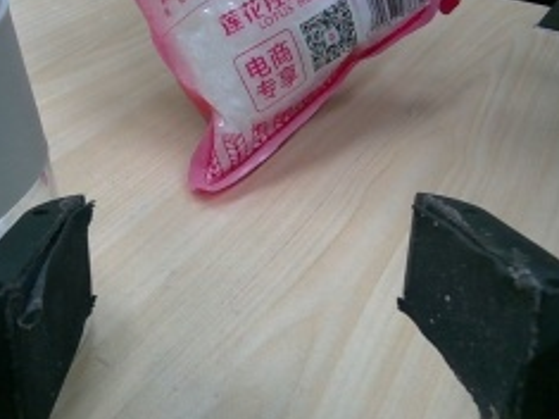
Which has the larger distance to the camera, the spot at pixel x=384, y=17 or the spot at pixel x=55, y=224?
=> spot at pixel x=384, y=17
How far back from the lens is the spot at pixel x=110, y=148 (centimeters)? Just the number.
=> 21.8
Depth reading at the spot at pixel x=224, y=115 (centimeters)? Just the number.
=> 19.6
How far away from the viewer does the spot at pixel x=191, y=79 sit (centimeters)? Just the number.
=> 20.6
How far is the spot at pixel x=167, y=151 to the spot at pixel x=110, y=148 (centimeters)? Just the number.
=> 2.5
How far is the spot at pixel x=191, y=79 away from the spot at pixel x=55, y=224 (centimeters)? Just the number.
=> 13.6
